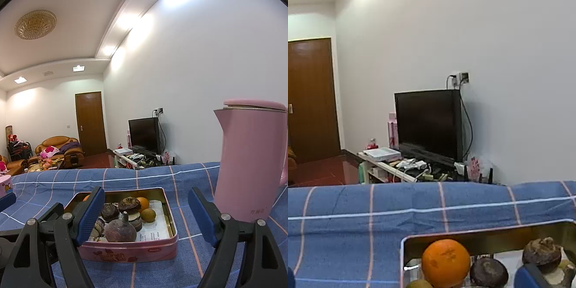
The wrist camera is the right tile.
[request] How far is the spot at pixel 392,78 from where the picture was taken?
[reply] Approximately 2.58 metres.
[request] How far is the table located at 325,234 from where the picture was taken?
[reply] Approximately 0.29 metres.
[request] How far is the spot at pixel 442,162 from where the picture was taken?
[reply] Approximately 1.69 metres.
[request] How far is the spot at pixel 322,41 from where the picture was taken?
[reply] Approximately 4.04 metres.
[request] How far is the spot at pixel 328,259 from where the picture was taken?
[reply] Approximately 0.27 metres.
